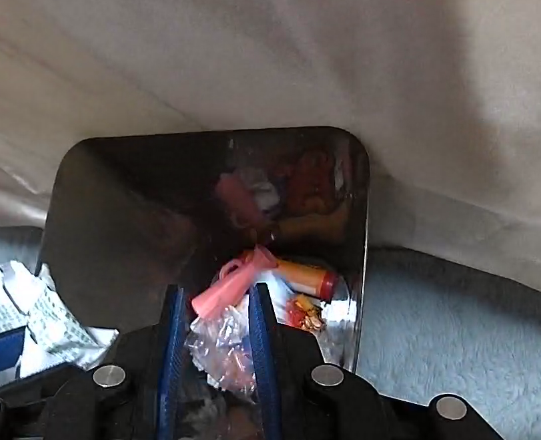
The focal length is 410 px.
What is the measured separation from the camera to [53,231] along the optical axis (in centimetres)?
23.6

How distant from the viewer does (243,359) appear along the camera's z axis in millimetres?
384

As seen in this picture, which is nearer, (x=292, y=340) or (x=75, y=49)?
(x=292, y=340)

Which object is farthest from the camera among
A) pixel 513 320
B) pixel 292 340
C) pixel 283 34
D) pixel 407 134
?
pixel 513 320

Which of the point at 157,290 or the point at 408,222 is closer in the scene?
the point at 408,222

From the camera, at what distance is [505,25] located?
0.272ft

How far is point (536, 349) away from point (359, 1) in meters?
0.403

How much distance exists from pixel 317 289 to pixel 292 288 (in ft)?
0.089

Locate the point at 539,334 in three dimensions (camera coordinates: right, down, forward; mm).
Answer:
(282, 119, 346)

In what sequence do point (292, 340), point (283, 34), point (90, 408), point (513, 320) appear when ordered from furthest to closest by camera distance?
point (513, 320) > point (283, 34) > point (292, 340) > point (90, 408)

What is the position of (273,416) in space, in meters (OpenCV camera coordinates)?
(0.002, 0.039, 0.076)

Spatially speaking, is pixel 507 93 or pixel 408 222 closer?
pixel 507 93

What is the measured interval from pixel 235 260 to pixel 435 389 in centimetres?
24.7

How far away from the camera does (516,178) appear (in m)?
0.150

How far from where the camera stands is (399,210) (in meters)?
0.247

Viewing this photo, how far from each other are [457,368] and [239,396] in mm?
219

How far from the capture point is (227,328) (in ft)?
1.315

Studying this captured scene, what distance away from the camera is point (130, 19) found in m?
0.114

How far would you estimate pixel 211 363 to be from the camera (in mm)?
391

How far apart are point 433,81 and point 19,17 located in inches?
5.54

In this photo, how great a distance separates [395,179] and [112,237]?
207 millimetres

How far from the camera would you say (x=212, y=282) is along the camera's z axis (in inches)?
16.57

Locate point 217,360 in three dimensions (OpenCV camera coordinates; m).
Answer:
(-0.050, 0.140, 0.391)
